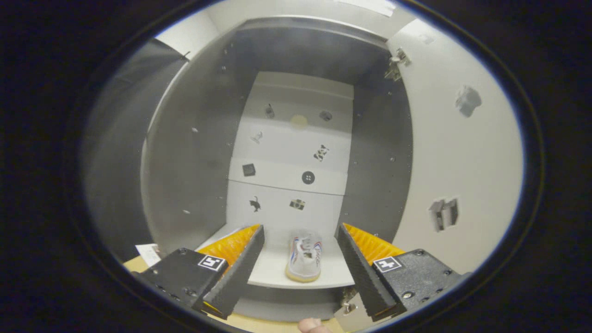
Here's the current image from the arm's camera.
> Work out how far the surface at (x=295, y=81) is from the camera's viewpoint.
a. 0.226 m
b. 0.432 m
b
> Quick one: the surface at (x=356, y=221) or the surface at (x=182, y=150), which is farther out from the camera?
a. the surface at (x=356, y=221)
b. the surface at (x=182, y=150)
a
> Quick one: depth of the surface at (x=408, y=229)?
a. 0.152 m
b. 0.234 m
a
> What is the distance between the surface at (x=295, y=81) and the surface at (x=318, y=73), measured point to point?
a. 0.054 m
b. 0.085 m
b
